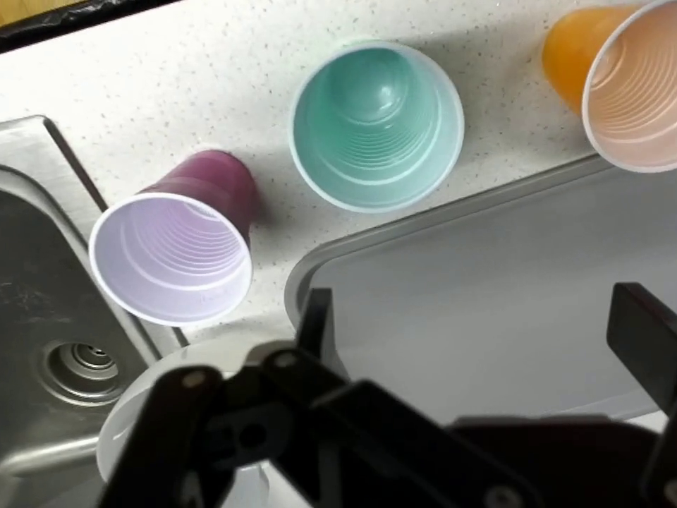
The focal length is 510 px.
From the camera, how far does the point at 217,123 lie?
0.387m

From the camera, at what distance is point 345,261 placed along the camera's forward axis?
1.453 feet

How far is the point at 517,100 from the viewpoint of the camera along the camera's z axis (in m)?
0.375

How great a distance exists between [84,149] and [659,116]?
15.75 inches

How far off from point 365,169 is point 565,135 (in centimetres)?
17.5

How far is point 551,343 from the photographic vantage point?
488 mm

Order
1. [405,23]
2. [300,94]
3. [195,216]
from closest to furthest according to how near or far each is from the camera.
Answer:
[300,94] → [405,23] → [195,216]

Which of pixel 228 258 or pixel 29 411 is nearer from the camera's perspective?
pixel 228 258

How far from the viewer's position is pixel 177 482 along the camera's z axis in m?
0.082

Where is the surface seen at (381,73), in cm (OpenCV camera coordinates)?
(3.1, -12.9, 36.6)

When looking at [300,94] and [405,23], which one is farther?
[405,23]

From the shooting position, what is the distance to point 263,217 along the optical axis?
0.426 metres

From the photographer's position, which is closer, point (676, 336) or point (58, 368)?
point (676, 336)

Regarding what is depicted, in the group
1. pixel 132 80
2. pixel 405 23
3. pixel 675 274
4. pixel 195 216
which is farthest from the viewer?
pixel 675 274

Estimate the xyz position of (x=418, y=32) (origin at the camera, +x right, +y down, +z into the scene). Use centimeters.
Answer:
(5.6, -15.3, 35.2)

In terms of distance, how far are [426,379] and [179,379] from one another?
1.417 feet

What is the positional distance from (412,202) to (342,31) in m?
0.144

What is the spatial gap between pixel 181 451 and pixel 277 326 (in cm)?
39.6

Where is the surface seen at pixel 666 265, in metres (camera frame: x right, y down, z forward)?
(0.294, 0.010, 0.442)

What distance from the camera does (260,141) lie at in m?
0.394

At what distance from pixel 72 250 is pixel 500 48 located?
0.375m

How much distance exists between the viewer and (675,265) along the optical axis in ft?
1.450

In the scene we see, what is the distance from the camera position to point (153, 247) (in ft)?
1.173
